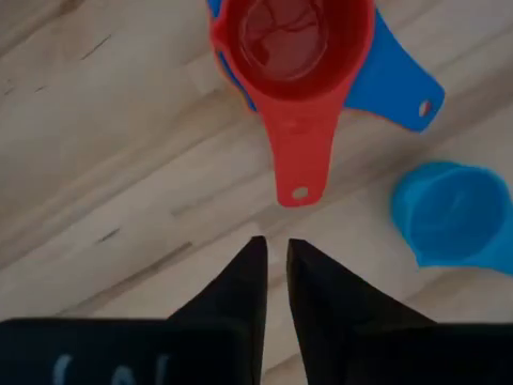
jaw alignment to the red measuring cup at pixel <296, 43>: 0.7 in right, 2.8 in up
the red measuring cup at pixel <296, 43> ahead of fingertips along the approach axis: 5.1 in
